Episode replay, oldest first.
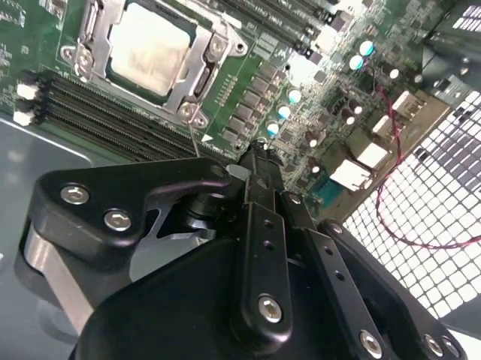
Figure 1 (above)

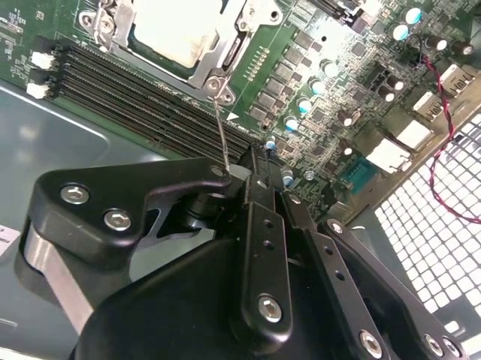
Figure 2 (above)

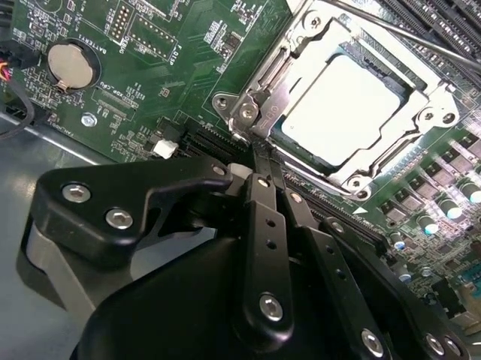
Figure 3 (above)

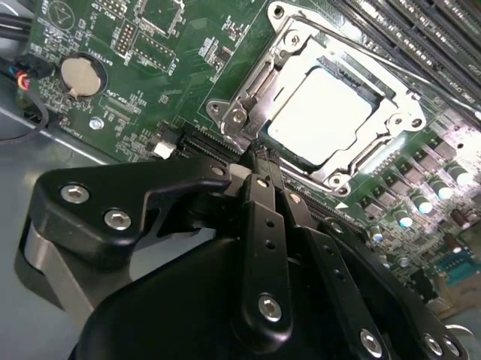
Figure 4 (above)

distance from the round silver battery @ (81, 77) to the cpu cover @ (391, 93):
15.8 centimeters
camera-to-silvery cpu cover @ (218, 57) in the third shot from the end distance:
17.7 centimeters
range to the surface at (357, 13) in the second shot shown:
15.4 centimeters
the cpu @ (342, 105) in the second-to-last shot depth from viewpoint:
13.3 centimeters
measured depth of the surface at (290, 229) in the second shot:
10.6 centimeters
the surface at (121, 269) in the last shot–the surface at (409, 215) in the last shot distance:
18.6 centimeters
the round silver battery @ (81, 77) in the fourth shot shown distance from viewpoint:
15.0 centimeters
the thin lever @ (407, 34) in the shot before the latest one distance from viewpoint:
12.2 centimeters
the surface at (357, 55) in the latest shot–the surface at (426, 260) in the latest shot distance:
16.3 centimeters
